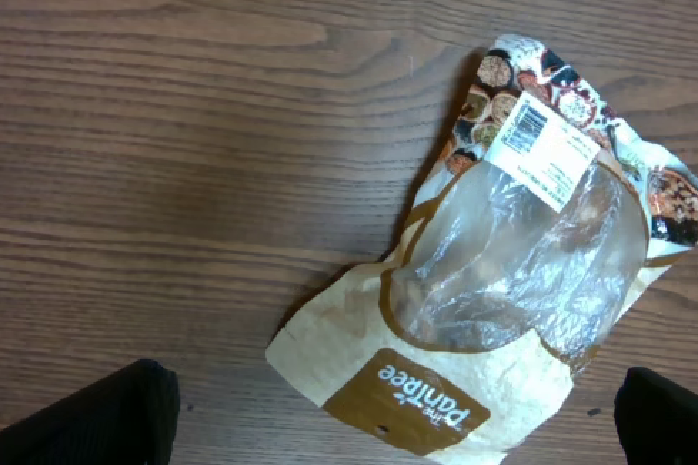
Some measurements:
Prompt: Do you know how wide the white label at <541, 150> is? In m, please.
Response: About 0.044 m.

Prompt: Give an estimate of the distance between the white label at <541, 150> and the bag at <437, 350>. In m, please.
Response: The distance is about 0.106 m.

